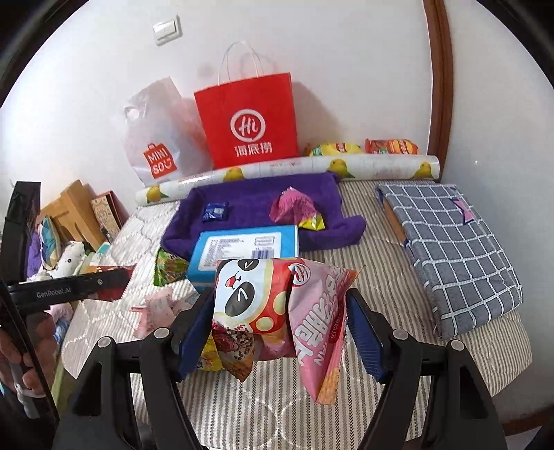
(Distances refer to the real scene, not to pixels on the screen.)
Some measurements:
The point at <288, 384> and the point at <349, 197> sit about 39.0 cm from each other.
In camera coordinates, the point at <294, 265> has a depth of 9.1 cm.
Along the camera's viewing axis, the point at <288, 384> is 20.4 cm out.
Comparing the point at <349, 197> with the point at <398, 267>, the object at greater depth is the point at <349, 197>.
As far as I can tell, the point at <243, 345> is 8.4 cm from the camera.
